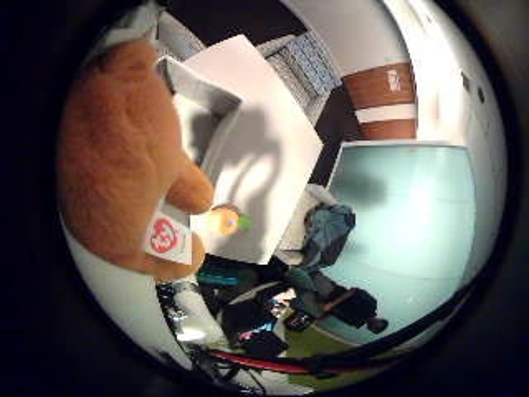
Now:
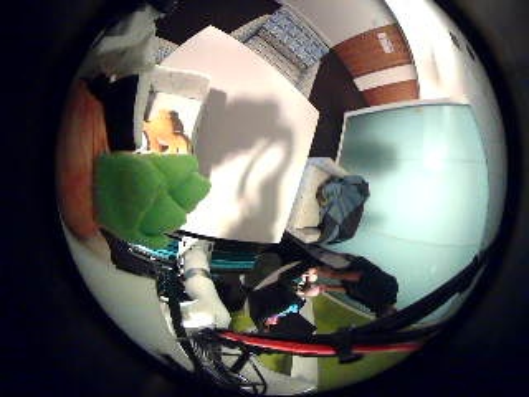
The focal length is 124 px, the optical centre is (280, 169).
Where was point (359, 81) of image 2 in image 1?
[361, 114]
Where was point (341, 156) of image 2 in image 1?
[332, 184]
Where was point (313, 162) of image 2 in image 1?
[306, 188]
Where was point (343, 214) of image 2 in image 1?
[326, 241]
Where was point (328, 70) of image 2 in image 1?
[335, 99]
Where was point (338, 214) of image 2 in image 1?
[322, 240]
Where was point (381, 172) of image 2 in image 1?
[368, 205]
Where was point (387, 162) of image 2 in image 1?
[376, 196]
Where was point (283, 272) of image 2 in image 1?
[261, 290]
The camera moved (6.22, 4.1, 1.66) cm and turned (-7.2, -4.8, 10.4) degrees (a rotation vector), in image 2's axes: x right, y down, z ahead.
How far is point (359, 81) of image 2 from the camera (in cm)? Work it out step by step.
Match in image 1: (361, 114)
Lens distortion: too large to triangulate
Estimated depth ≈ 345.9 cm
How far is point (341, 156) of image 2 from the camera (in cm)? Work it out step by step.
Match in image 1: (332, 184)
Lens distortion: small
With the camera's turn undone = (332, 184) rotated by (7.2, 4.8, -10.4) degrees = (345, 158)
Disparity in x = 345 − 341 = 4 px, too small to triangulate
Estimated depth ≈ 238.3 cm
